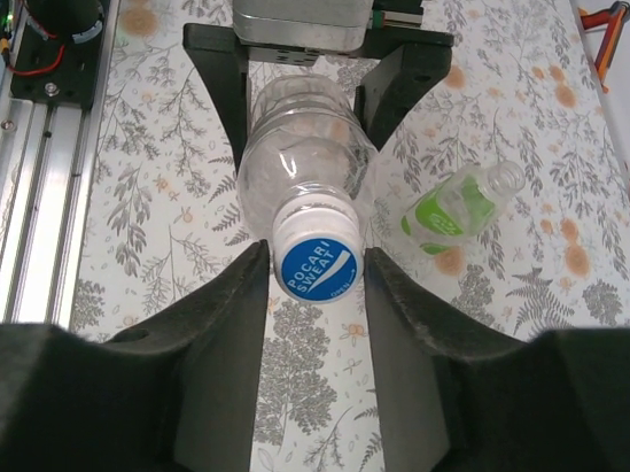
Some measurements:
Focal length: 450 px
Prompt: Would a sleeve tailored to the white cap seen at 317,240 be too loose on the green bottle seen at 463,206?
Response: No.

Prompt: If the green bottle seen at 463,206 drifted to the left in the image, would it gain clearance from the white cap seen at 317,240?
Response: No.

Prompt: Would a photo of the white cap seen at 317,240 taken from the same distance as one of the green bottle seen at 463,206 show it smaller?
Response: Yes.

Prompt: Shove the white cap seen at 317,240 toward the green bottle seen at 463,206: does it go left or right in this picture?
Response: Right.

Prompt: Suppose a depth-based mist overlay is applied to the picture. Which of the white cap seen at 317,240 or the green bottle seen at 463,206 would be hidden more by the mist?
Response: The green bottle.

Prompt: Judging sizes from this photo as if everything were the same distance away, would you overestimate or underestimate the size of the green bottle seen at 463,206 relative to the white cap seen at 317,240?
Response: Underestimate.

